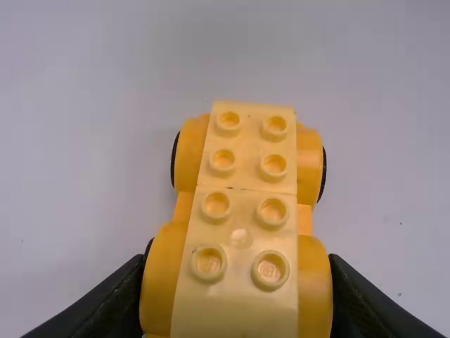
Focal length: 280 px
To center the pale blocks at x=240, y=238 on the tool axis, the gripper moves 0 centimeters right and 2 centimeters up.
